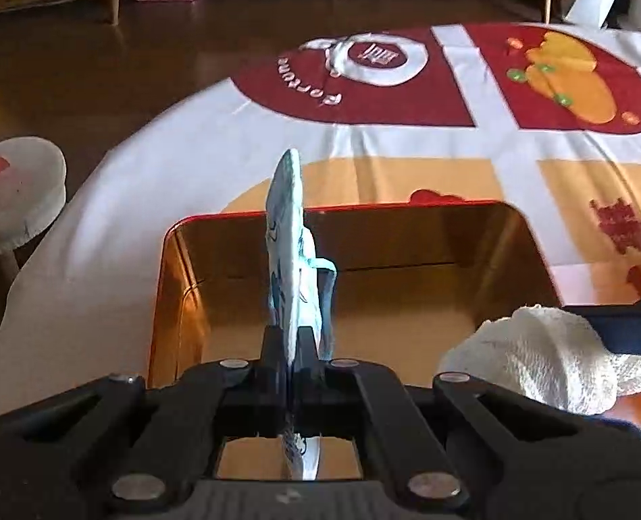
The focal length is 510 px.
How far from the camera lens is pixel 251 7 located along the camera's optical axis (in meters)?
1.59

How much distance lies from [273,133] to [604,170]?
0.28 metres

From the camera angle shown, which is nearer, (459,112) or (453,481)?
(453,481)

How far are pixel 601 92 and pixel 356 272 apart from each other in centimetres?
36.0

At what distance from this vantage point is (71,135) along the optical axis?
3.885 ft

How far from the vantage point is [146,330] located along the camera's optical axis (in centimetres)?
27.4

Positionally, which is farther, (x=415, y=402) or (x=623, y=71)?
(x=623, y=71)

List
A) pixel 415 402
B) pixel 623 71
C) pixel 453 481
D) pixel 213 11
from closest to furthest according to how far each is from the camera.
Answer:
pixel 453 481, pixel 415 402, pixel 623 71, pixel 213 11

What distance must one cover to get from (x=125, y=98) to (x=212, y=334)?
1.21m

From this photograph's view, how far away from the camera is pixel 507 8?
5.103ft

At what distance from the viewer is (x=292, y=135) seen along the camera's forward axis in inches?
15.04

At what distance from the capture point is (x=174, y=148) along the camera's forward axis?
37.1cm

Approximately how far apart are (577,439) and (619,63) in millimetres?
586

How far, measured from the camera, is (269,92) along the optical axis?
0.42 metres

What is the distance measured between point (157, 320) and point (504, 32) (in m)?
0.51

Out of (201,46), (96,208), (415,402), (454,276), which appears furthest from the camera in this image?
(201,46)

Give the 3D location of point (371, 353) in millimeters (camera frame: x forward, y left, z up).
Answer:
(263, -27, -49)

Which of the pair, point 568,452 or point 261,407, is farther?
point 261,407

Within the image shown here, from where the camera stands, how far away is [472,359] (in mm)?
152

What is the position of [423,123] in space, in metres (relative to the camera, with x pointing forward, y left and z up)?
(0.396, -0.085, 0.110)

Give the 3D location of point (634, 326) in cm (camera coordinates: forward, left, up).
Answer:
(13.4, -9.7, -2.2)

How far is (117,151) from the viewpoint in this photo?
37.2 centimetres

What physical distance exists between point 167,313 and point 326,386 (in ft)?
0.48
